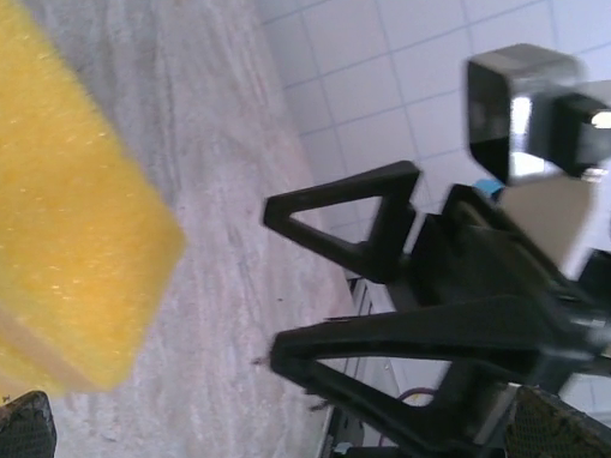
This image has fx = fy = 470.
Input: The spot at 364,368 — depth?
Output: 59.6cm, roughly.
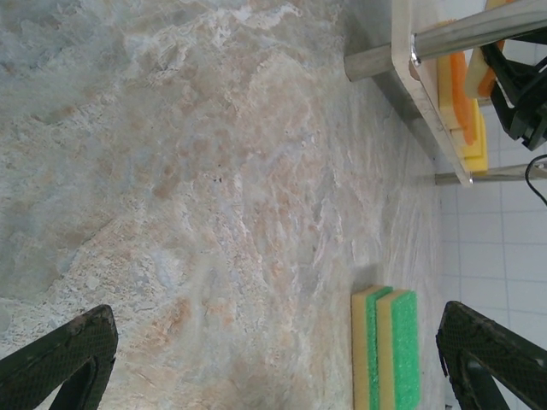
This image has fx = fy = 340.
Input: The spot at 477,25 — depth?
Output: 26.7cm, roughly.
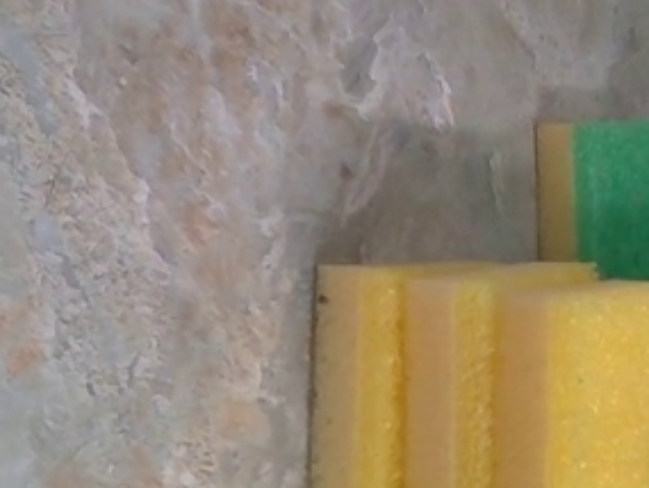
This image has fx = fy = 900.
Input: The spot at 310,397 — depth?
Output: 24.1cm, roughly.
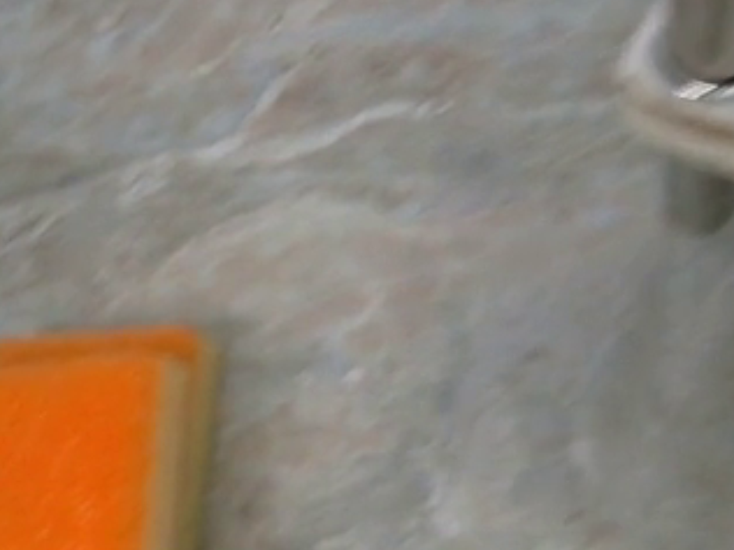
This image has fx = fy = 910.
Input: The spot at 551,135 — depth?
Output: 30.4cm, roughly.
